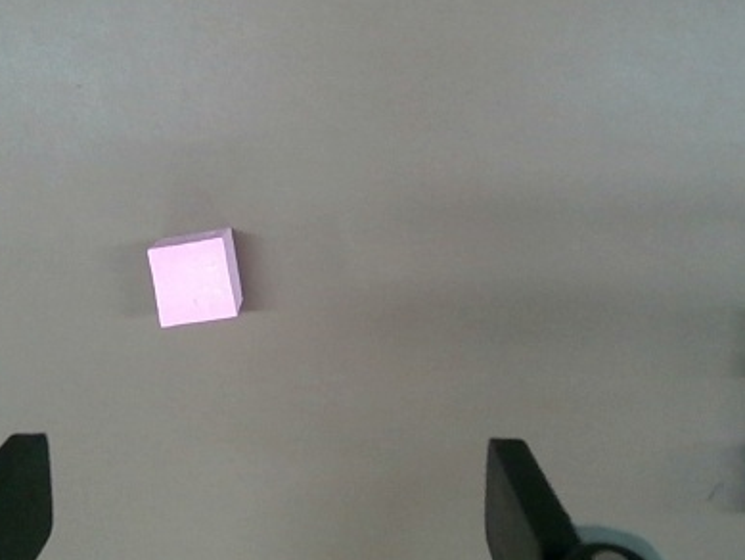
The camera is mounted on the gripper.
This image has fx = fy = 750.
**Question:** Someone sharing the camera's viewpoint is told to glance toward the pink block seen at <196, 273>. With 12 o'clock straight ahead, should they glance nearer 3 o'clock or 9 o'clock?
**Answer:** 9 o'clock

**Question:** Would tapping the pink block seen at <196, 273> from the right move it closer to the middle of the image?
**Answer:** no

